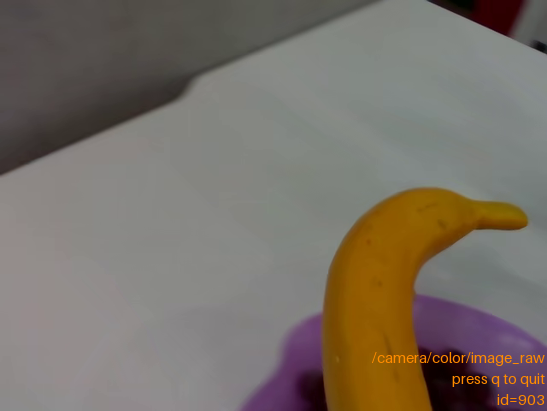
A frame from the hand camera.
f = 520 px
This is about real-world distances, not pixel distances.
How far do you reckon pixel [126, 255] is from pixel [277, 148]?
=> ~18.5 cm
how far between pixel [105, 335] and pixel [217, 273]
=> ~9.5 cm
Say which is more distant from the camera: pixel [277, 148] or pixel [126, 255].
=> pixel [277, 148]
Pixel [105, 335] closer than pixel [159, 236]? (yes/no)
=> yes
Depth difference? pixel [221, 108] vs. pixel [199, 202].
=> ~9.1 cm
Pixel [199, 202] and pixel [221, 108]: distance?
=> ~13.7 cm
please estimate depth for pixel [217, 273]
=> ~41.8 cm
